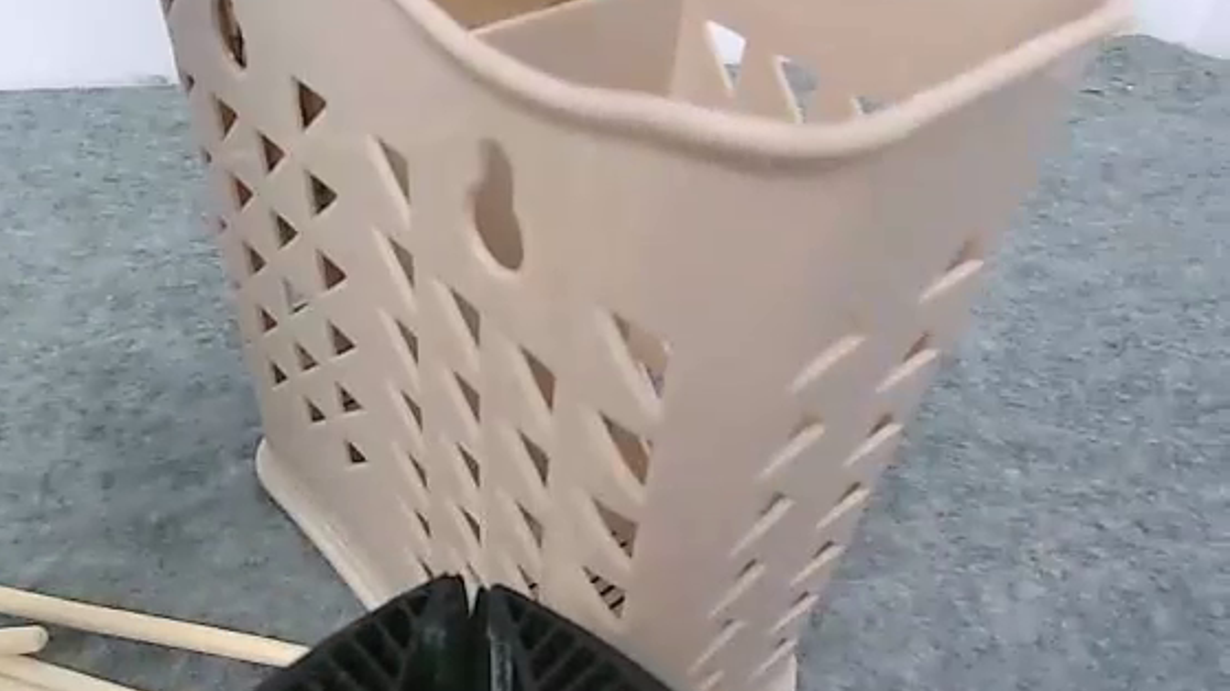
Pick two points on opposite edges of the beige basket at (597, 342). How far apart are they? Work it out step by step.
Physical span ~ 13.8 cm
Edges: (186, 79), (936, 359)
Span in pixels = sqrt((936 - 186)**2 + (359 - 79)**2) = 801 px
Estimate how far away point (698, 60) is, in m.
0.176
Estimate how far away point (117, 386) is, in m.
0.280
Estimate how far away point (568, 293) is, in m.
0.118
